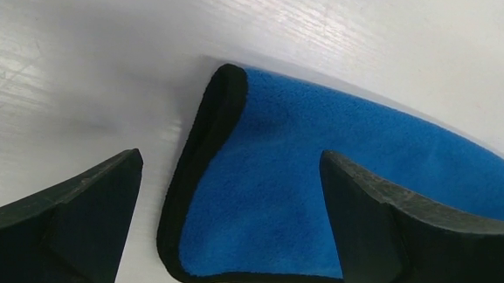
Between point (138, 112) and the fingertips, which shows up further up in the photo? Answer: point (138, 112)
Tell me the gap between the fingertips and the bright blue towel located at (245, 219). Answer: approximately 6.9 centimeters
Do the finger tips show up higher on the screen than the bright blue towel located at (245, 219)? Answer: yes
